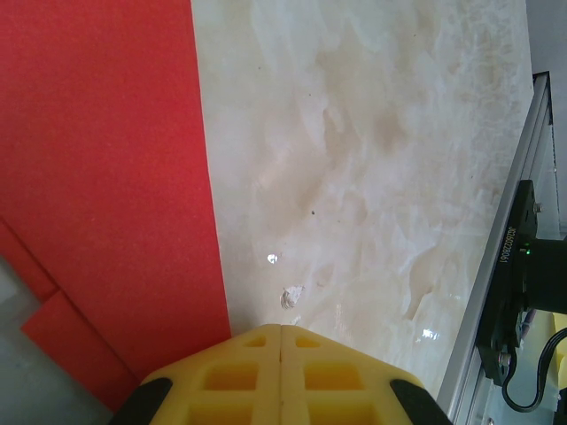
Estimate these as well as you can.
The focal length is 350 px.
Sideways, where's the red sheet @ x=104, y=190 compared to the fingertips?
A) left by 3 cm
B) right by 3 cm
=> A)
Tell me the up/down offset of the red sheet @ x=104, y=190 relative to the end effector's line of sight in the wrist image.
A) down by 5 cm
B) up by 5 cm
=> B)
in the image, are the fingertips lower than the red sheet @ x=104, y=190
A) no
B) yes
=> B)
